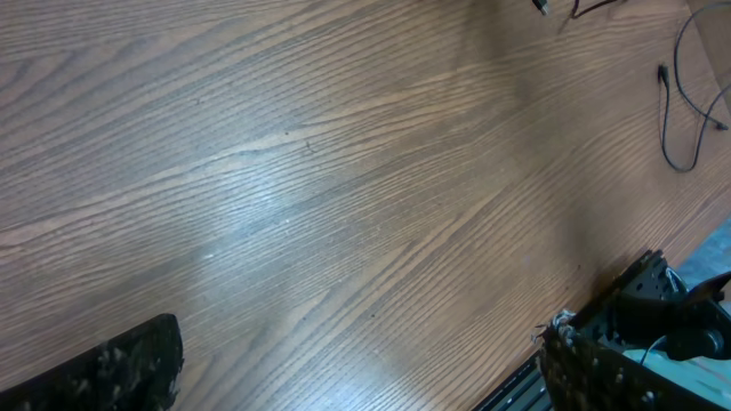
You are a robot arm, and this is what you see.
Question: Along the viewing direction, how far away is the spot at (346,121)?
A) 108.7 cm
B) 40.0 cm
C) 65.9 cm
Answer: B)

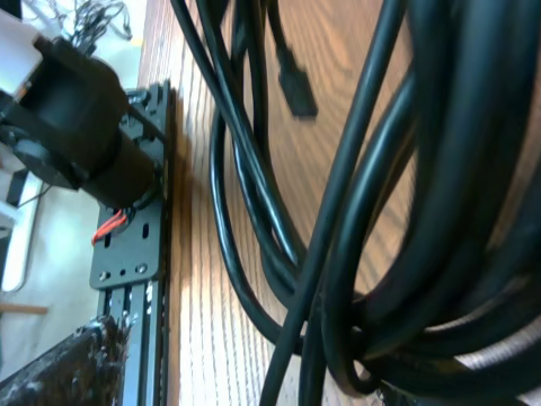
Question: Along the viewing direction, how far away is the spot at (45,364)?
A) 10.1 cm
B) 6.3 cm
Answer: B)

